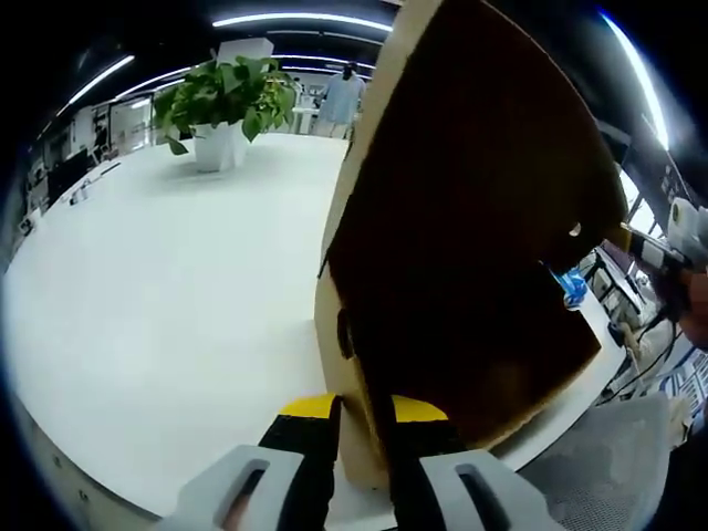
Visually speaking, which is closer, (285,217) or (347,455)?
(347,455)

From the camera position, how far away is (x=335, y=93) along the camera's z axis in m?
1.851

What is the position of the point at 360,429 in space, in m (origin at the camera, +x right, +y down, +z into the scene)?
(-0.002, 0.066, 0.095)

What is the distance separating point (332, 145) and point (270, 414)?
0.885m

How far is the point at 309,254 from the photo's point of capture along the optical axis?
0.925 feet

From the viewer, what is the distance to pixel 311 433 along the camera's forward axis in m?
0.071

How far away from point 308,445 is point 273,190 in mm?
431

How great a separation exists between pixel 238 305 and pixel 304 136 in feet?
2.996

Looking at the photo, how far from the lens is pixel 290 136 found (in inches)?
31.05

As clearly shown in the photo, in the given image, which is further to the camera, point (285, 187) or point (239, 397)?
point (285, 187)

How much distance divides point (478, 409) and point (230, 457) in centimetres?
19.1

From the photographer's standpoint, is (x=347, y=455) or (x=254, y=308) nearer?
(x=347, y=455)

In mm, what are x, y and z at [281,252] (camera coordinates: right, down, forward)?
(-102, -44, 273)

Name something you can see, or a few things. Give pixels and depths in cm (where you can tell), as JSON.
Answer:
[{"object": "shoe box", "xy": [345, 365], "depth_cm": 11.3}, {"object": "white table", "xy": [155, 288]}]

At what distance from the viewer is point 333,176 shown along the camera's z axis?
500 mm

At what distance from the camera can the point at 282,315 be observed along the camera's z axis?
0.211m

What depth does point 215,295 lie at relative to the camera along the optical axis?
8.05 inches

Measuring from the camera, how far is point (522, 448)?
155 mm
